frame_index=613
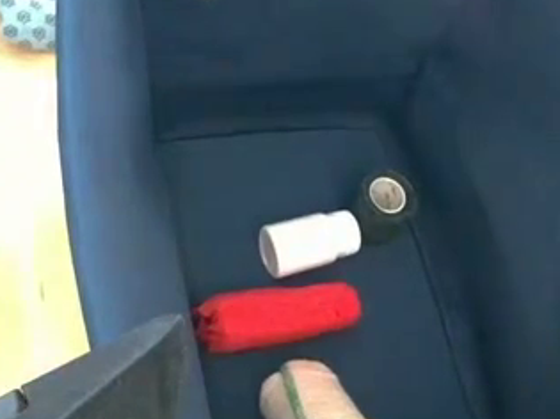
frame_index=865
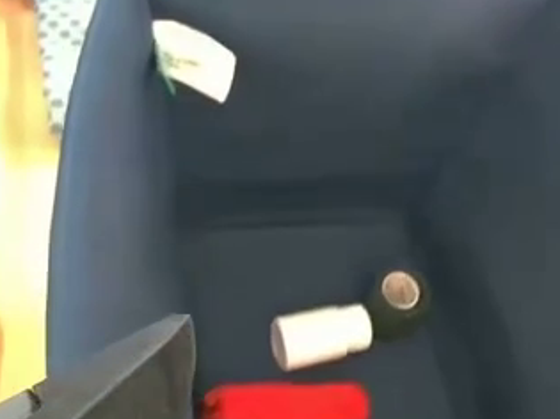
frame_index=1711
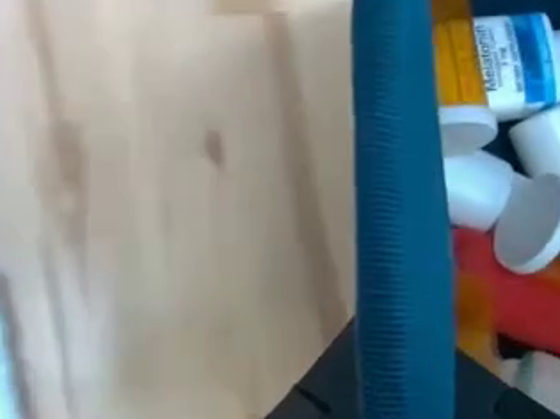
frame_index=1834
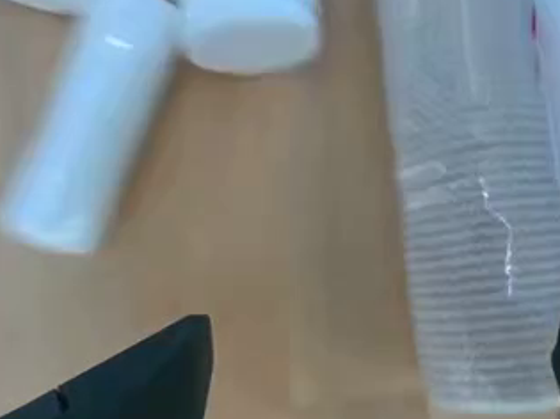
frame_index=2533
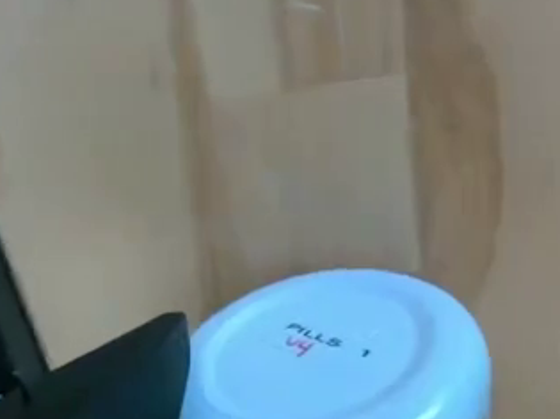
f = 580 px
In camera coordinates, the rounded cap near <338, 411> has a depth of 95 millimetres.
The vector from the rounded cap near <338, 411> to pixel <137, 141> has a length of 82 millimetres.
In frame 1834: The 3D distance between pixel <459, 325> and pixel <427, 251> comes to 23 millimetres.
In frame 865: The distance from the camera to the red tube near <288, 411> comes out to 404 millimetres.
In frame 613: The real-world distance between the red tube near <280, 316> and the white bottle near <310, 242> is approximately 63 millimetres.
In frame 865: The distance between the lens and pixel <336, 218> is 515 millimetres.
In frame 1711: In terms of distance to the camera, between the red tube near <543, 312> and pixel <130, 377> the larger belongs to pixel <130, 377>.
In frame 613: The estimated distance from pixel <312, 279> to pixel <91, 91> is 264 millimetres.
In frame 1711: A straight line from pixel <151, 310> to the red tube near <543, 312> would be 181 millimetres long.
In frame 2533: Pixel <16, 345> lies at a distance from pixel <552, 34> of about 159 millimetres.
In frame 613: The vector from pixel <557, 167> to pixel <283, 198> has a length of 213 millimetres.
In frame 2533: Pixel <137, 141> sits 144 millimetres from the camera.
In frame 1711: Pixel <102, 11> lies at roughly 305 millimetres from the camera.
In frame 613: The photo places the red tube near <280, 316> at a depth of 414 millimetres.
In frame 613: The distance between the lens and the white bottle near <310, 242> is 441 millimetres.
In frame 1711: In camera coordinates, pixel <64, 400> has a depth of 273 millimetres.
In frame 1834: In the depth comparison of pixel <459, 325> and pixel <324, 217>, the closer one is pixel <459, 325>.
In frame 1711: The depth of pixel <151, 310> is 285 millimetres.
